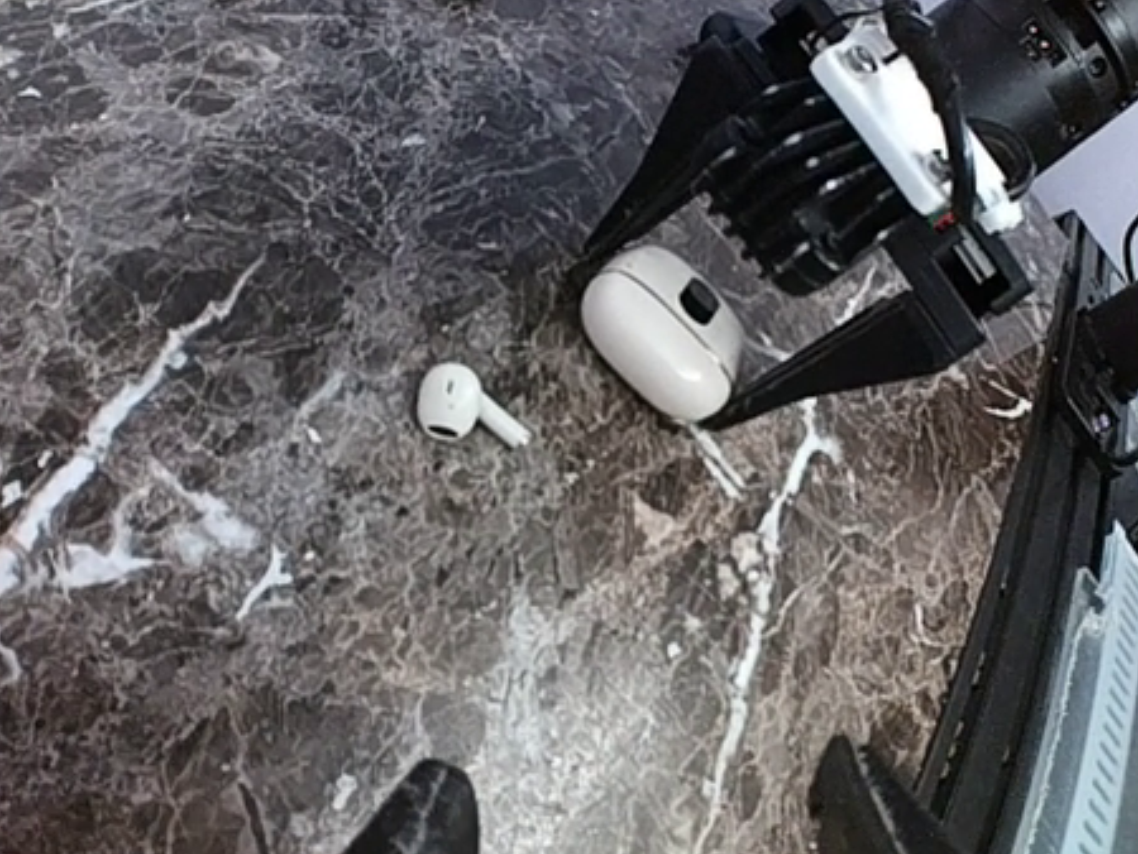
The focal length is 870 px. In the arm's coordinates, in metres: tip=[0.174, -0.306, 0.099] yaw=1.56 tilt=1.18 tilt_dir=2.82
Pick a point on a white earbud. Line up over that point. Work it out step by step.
White earbud: pixel (456, 405)
Spot straight below the gripper: (380, 827)
Offset right in the picture ≈ 0.003 m
Offset up in the picture ≈ 0.097 m
Picture right, in the arm's axes = (cos(yaw), sin(yaw)) = (cos(1.56), sin(1.56)) = (0.011, 1.000)
Picture up, in the arm's axes = (-sin(yaw), cos(yaw)) = (-1.000, 0.011)
Move = offset right · picture right + offset up · picture up = 0.003 · (0.011, 1.000) + 0.097 · (-1.000, 0.011) = (-0.097, 0.004) m
Target = tip + move = (0.174, -0.306) + (-0.097, 0.004) = (0.077, -0.302) m
Length of the move = √((-0.097)² + 0.004²) = 0.097 m
Lined up already (within 0.02 m)? 0.097 ≥ 0.02, so no
